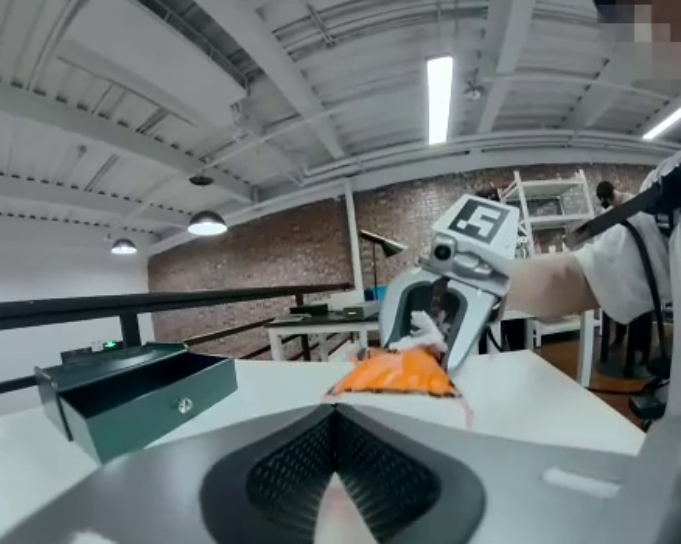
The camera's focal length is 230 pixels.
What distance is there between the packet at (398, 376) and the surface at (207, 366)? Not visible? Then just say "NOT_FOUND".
0.36 meters.
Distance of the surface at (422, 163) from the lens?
3.14 meters.
